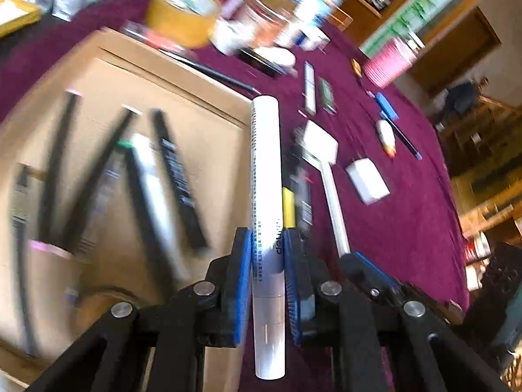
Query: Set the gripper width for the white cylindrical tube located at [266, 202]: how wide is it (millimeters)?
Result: 13mm
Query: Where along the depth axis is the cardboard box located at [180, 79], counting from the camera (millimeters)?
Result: 269mm
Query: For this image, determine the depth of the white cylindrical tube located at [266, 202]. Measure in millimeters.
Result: 120mm
